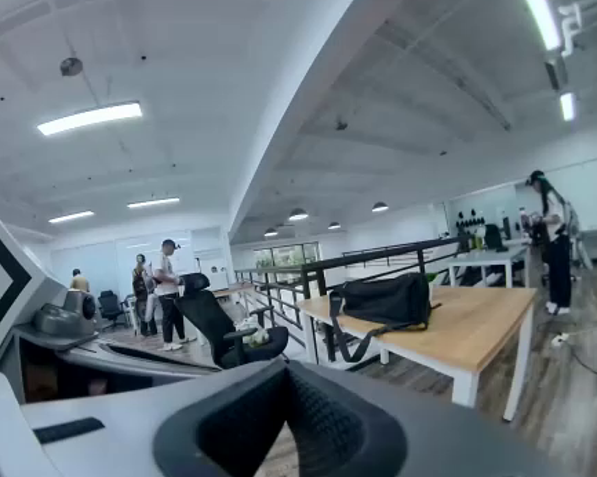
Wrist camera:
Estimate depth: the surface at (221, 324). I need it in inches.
roughly 63.1 inches
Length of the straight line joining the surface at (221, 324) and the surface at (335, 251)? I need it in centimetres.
roughly 610.2 centimetres
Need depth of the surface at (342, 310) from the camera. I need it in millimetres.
roughly 985 millimetres
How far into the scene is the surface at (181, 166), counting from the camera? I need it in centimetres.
roughly 433.0 centimetres
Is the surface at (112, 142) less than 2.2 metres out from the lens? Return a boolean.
false
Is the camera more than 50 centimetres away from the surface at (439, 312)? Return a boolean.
true
